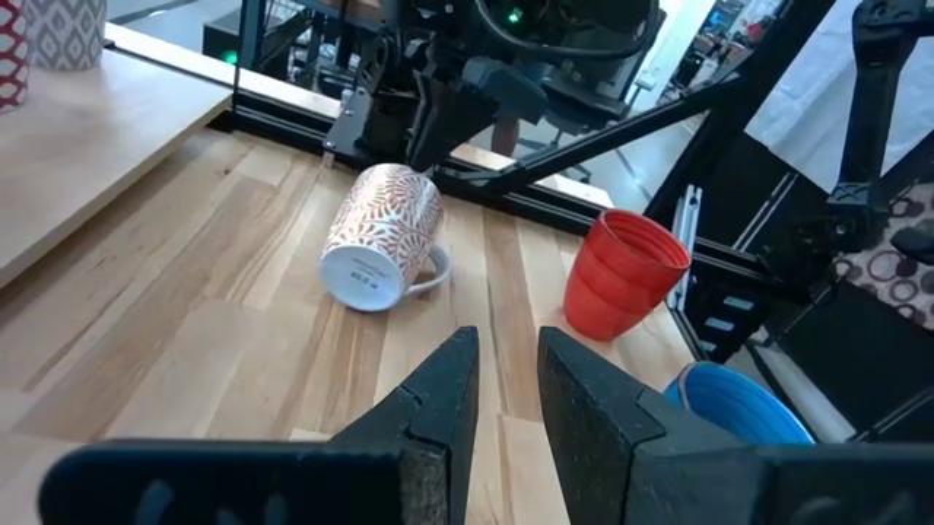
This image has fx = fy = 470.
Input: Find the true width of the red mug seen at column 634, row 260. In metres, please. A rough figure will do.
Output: 0.08 metres
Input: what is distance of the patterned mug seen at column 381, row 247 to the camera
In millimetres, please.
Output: 331 millimetres
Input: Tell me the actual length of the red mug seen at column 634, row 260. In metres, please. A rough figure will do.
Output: 0.12 metres
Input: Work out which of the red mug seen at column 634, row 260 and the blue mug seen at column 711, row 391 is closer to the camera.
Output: the blue mug
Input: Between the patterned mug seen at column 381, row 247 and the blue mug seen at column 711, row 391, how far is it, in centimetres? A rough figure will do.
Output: 24 centimetres
